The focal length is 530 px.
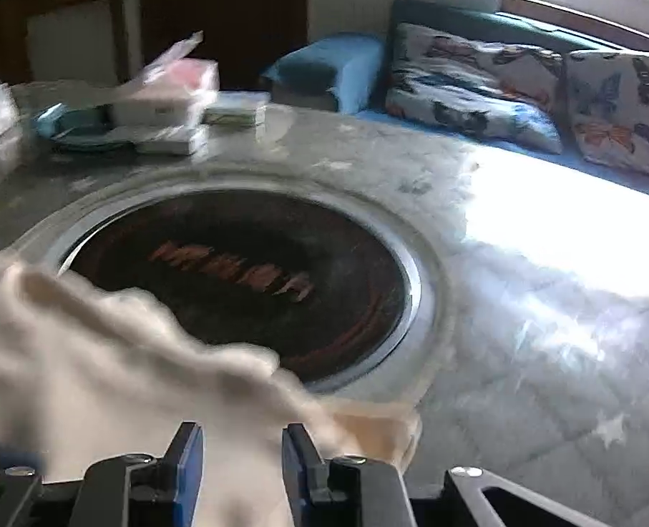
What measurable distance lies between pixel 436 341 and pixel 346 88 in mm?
1311

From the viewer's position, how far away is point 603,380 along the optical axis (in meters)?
0.281

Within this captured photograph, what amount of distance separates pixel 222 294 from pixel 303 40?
2.111 m

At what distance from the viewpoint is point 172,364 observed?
0.241 meters

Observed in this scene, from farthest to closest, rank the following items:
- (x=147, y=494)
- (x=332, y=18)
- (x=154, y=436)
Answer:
(x=332, y=18), (x=154, y=436), (x=147, y=494)

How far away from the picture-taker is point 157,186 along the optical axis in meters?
0.441

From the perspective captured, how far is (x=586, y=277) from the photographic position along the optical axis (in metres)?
0.375

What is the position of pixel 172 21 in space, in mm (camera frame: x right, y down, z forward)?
(-747, -1280, 2490)

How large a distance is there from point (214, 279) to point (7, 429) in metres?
0.168

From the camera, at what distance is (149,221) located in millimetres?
395

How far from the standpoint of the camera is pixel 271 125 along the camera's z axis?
0.583m

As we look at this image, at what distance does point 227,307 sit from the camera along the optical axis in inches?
12.39

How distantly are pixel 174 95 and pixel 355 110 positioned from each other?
1158mm

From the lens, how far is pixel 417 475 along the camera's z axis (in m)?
0.221

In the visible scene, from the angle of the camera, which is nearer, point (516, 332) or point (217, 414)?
point (217, 414)

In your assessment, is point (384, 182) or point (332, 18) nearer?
point (384, 182)

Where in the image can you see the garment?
(127,377)

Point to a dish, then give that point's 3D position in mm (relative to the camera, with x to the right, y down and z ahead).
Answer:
(77, 131), at (-260, -148, 517)

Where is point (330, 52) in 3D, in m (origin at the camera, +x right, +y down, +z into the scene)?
(0.036, -0.656, 1.566)
